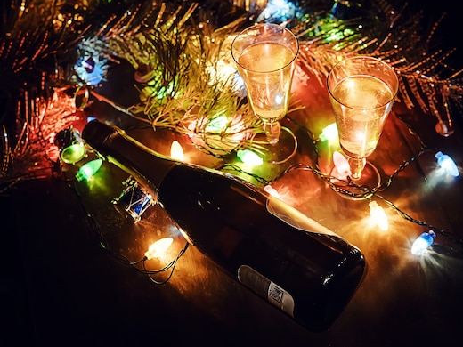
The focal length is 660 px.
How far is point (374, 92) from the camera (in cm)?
60.3
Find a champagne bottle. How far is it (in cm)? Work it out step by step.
Position in the image: (245, 229)
Endpoints: (87, 125), (349, 299)
Apparent size = sqrt((349 - 87)^2 + (299 - 125)^2) = 315 px
Real size ≈ 27.7 cm
Distance from the camera = focal length * real size / apparent size = 660 * 27.7 / 315 = 58.0 cm
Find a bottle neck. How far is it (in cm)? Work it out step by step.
Position in the image: (128, 155)
Endpoints: (85, 125), (164, 177)
Apparent size = sqrt((164 - 85)^2 + (177 - 125)^2) = 95 px
Real size ≈ 9.5 cm
Distance from the camera = focal length * real size / apparent size = 660 * 9.5 / 95 = 66.0 cm
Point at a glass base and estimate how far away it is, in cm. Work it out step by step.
Position in the image: (359, 184)
Endpoints: (334, 184), (381, 178)
Apparent size = sqrt((381 - 334)^2 + (184 - 178)^2) = 47 px
Real size ≈ 4.8 cm
Distance from the camera = focal length * real size / apparent size = 660 * 4.8 / 47 = 67.4 cm
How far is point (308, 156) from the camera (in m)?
0.697
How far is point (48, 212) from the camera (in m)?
0.680
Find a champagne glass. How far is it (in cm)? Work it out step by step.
Position in the image: (268, 82)
Endpoints: (261, 23), (279, 162)
Apparent size = sqrt((279 - 261)^2 + (162 - 23)^2) = 140 px
Real size ≈ 13.5 cm
Distance from the camera = focal length * real size / apparent size = 660 * 13.5 / 140 = 63.6 cm
